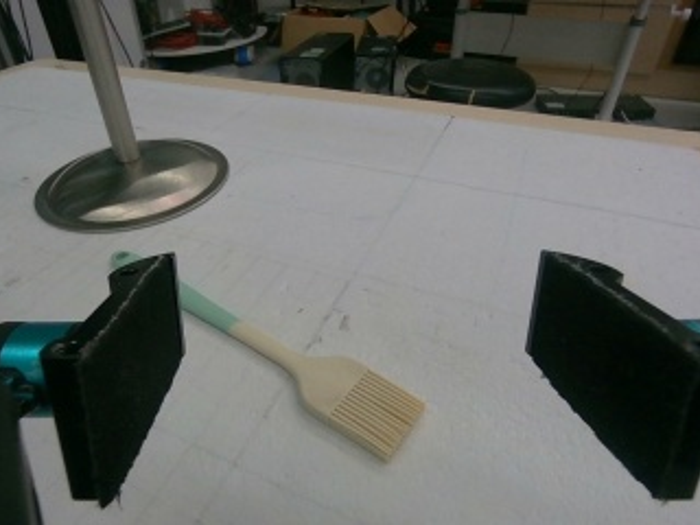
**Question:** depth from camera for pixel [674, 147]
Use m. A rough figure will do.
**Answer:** Estimated at 0.40 metres.

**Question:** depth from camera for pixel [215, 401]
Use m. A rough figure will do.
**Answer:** Estimated at 0.20 metres.

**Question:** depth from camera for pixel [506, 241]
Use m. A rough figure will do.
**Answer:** Estimated at 0.30 metres.

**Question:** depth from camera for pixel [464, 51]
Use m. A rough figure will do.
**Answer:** Estimated at 1.88 metres.

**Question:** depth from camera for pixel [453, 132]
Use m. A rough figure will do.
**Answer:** Estimated at 0.42 metres.

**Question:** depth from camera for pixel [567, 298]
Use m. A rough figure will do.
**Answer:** Estimated at 0.09 metres.

